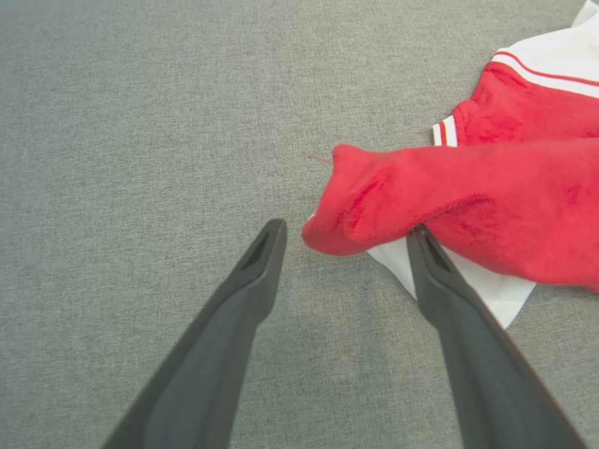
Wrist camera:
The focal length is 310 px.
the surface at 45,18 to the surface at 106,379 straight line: 11 inches
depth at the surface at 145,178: 8 inches
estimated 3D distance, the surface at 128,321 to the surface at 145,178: 3 inches
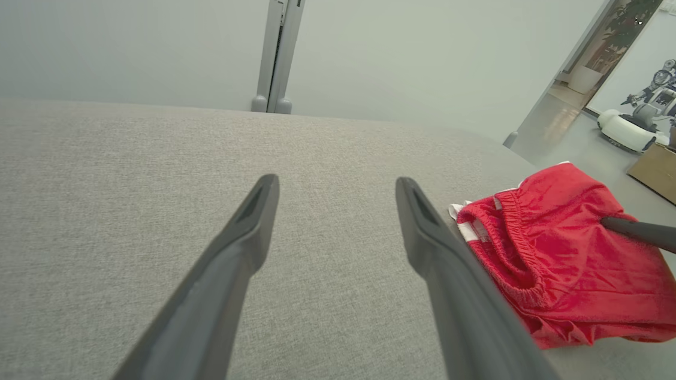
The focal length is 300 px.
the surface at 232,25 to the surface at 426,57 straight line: 21 inches
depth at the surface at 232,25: 24 inches
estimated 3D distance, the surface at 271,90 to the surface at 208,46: 7 inches
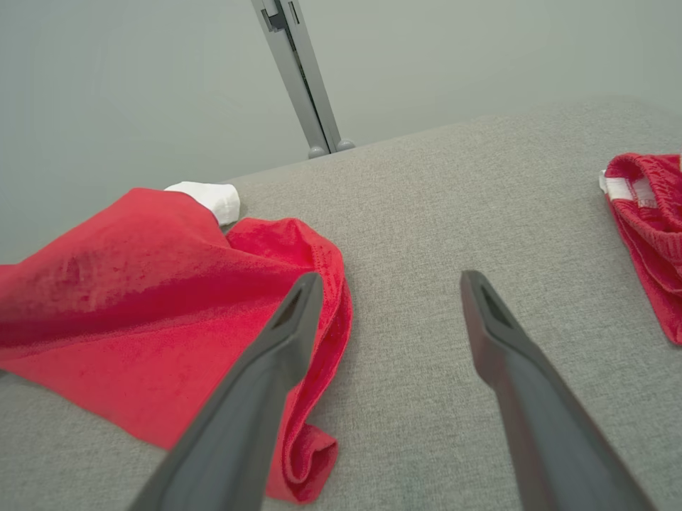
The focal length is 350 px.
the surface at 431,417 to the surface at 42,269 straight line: 10 inches
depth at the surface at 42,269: 9 inches
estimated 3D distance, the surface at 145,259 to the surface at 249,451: 8 inches
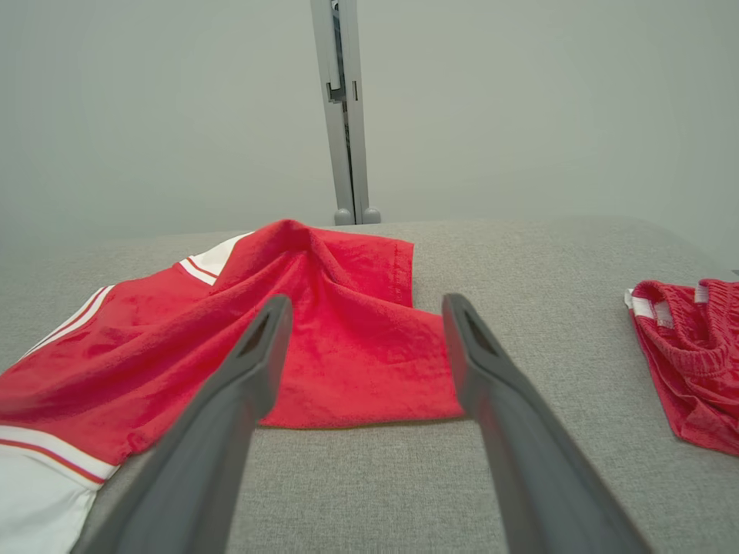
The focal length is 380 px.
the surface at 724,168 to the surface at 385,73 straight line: 28 inches
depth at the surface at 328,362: 12 inches
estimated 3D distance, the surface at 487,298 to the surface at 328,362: 7 inches
